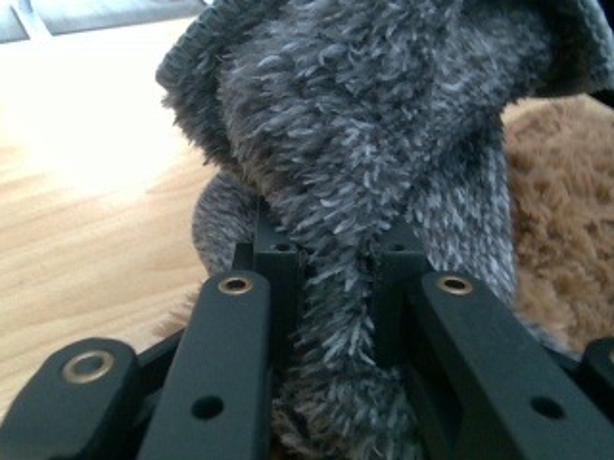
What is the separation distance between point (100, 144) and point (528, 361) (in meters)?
0.288

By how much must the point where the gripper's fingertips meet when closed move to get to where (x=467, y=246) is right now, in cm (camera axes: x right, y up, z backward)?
(4.2, -0.9, -0.6)

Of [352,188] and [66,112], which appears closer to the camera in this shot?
[352,188]

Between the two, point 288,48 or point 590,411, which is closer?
point 590,411

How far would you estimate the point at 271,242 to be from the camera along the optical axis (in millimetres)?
89

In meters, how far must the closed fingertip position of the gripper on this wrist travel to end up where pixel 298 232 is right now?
0.018

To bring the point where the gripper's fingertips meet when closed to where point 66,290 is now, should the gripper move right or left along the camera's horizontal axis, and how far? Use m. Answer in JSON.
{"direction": "left", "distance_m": 0.123}

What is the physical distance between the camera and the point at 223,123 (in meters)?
0.105

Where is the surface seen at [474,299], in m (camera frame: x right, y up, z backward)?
(0.029, -0.012, -0.074)

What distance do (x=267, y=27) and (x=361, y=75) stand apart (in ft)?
0.083

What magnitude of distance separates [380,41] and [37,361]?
192 millimetres

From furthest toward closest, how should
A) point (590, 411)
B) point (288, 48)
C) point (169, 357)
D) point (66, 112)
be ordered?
point (66, 112) → point (288, 48) → point (169, 357) → point (590, 411)

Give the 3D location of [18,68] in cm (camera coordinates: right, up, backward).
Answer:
(-22.5, 12.6, -31.6)

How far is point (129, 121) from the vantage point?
29.8 centimetres

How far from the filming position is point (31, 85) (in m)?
0.305

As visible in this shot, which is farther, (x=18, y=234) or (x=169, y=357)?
(x=18, y=234)

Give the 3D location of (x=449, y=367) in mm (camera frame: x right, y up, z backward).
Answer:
(22, -21, -64)

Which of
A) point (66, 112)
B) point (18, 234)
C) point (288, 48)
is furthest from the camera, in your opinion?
point (66, 112)

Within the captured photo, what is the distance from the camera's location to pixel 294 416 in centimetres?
9.1

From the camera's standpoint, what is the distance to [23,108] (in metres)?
0.287

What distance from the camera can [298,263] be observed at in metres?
0.086

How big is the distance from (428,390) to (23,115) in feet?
1.053

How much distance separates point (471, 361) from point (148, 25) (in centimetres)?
43.6

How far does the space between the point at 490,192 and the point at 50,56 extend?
0.362 metres

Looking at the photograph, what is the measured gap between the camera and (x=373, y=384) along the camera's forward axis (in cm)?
8.7

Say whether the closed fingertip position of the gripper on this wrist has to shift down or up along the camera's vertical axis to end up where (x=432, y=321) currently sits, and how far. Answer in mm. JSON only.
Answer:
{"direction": "down", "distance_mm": 20}

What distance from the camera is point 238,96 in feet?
0.315
